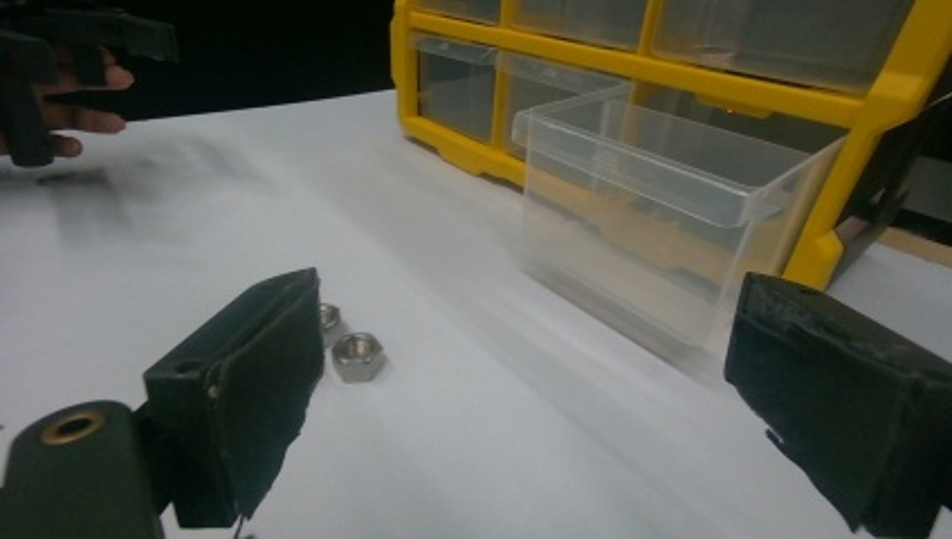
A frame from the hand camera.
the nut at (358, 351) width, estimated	2.2 centimetres
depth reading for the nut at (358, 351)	23.0 centimetres
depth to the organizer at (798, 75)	23.6 centimetres
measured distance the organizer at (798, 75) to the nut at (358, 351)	25.1 centimetres
